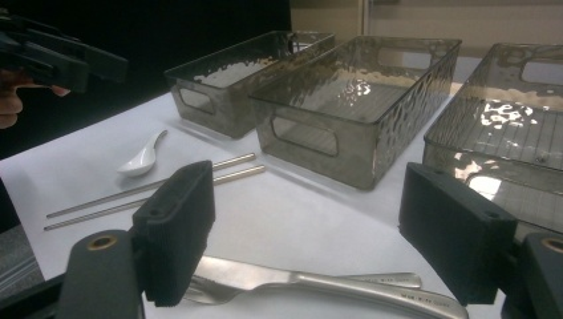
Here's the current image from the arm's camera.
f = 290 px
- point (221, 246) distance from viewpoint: 0.254 m
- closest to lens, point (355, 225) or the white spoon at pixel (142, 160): Point (355, 225)
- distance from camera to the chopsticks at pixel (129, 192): 0.337 m
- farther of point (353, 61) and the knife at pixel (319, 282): Point (353, 61)
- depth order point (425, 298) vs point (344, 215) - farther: Point (344, 215)
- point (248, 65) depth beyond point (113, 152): 0.144 m
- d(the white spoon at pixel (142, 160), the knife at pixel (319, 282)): 0.286 m
